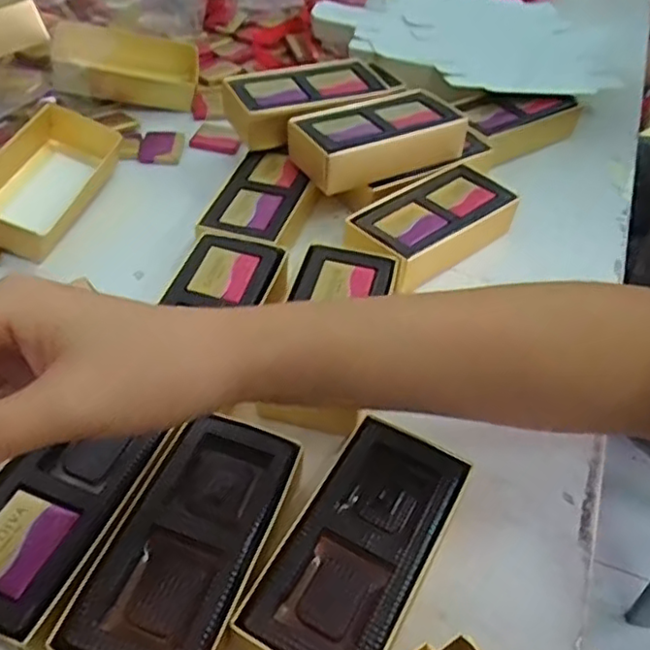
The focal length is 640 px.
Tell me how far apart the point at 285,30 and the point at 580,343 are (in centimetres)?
51.0

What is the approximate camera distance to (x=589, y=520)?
31.0 centimetres

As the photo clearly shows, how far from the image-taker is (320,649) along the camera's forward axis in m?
0.242

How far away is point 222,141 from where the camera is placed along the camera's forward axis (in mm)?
522

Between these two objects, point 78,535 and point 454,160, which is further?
point 454,160

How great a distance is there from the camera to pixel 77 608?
23.9cm

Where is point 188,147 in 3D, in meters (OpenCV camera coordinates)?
(-0.111, -0.144, 0.521)

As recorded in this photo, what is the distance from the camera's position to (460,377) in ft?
0.847

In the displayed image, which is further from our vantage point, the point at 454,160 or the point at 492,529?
the point at 454,160

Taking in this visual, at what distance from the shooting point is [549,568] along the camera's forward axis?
0.967ft

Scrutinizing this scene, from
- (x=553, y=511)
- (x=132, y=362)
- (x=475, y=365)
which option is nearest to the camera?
(x=132, y=362)

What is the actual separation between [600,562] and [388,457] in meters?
0.937

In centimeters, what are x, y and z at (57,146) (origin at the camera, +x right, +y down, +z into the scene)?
(-20.2, -13.5, 48.5)

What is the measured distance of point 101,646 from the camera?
23.2cm

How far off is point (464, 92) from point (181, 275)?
0.317 m

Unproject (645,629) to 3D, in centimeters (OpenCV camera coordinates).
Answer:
(51.1, 48.5, 102.1)

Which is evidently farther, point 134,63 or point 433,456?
point 134,63

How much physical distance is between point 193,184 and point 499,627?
36.4 centimetres

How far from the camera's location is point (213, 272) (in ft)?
1.228

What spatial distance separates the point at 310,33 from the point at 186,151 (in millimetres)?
217

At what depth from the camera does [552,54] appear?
0.659m

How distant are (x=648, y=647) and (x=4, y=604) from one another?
1.052m

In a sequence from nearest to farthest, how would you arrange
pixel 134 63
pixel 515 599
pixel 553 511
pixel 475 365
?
1. pixel 475 365
2. pixel 515 599
3. pixel 553 511
4. pixel 134 63
